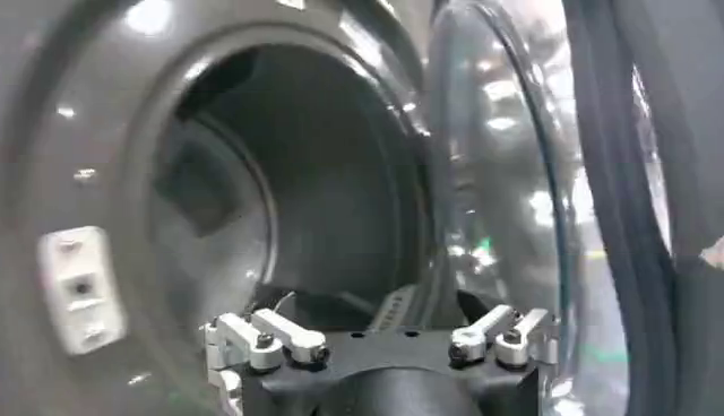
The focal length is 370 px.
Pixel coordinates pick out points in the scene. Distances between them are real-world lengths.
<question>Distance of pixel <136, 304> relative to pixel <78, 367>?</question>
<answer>4.8 centimetres.</answer>
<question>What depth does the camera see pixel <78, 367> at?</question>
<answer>23.6 centimetres.</answer>
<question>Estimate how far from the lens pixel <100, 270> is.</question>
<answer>25.1 centimetres.</answer>
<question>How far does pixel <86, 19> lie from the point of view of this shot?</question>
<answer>25.3 centimetres.</answer>
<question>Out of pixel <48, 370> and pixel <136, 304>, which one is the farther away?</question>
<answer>Pixel <136, 304>.</answer>
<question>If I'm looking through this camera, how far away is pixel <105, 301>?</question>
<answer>25.1 centimetres.</answer>
